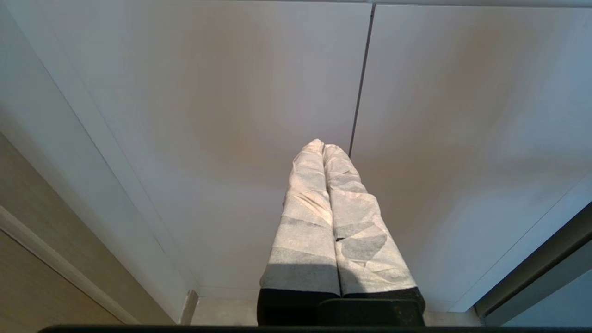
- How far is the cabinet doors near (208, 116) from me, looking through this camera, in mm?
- 495 mm
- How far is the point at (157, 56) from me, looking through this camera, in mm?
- 428 mm
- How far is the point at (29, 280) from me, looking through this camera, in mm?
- 453 mm
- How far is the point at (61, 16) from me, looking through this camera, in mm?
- 407 mm
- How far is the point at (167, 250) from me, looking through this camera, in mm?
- 856 mm
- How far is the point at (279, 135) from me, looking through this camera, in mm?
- 506 mm
